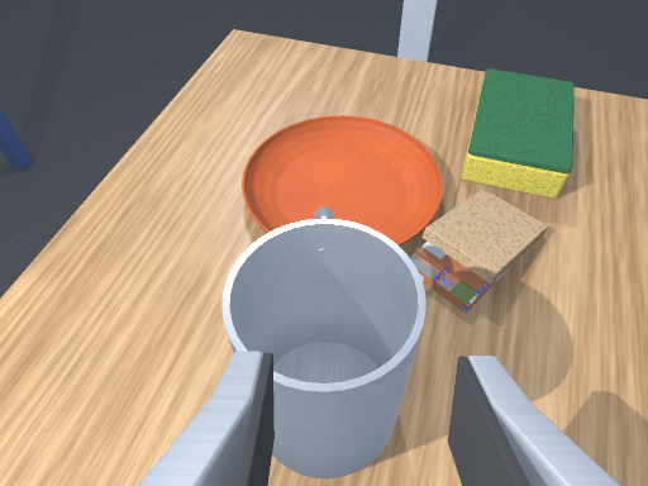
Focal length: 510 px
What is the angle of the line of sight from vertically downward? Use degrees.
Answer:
39°.
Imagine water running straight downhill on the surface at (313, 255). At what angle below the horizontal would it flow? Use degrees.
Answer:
90°.
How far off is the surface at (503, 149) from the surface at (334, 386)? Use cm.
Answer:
26 cm.
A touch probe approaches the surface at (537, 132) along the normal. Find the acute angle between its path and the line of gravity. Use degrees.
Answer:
0°.
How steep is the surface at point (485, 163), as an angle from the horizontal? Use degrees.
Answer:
88°.
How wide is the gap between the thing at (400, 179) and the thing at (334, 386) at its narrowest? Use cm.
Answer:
3 cm.
